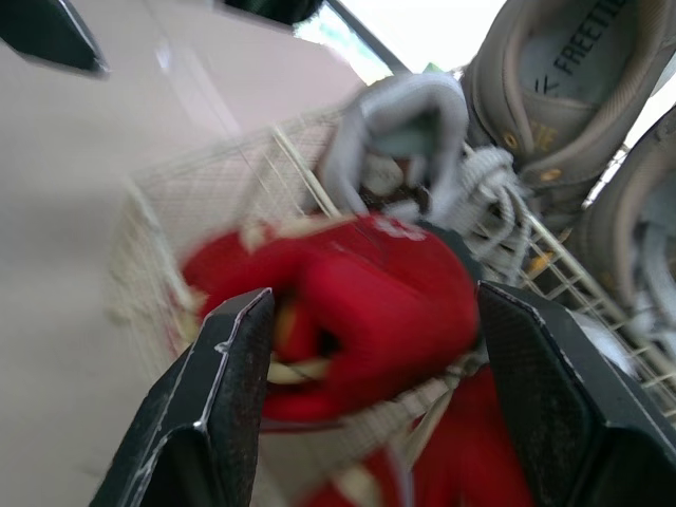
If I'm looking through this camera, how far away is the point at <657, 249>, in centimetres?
Maybe 16.0 centimetres.
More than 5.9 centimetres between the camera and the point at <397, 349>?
Yes
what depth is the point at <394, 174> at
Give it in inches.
The depth is 7.1 inches.
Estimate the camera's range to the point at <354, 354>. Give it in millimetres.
96 millimetres from the camera.
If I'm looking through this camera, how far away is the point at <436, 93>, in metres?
0.161 metres or so.
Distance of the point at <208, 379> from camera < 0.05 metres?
No
